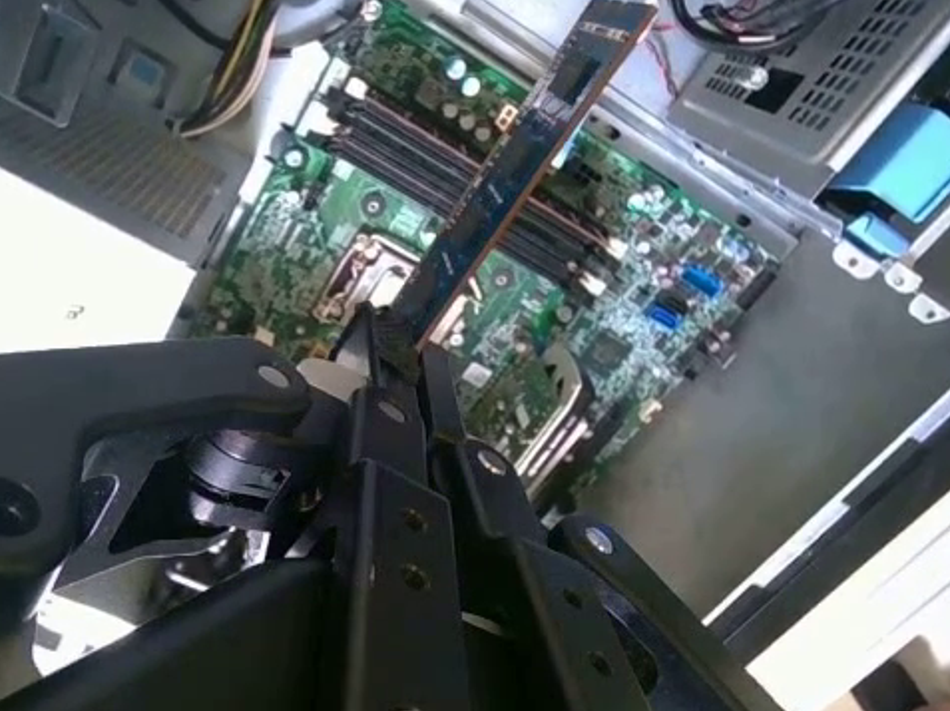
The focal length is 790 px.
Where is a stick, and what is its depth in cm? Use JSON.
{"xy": [532, 160], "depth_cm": 15.4}
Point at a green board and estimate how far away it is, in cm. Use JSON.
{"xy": [674, 299], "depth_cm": 39.5}
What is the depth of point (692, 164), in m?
0.38
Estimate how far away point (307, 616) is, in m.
0.08
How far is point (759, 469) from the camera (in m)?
0.35
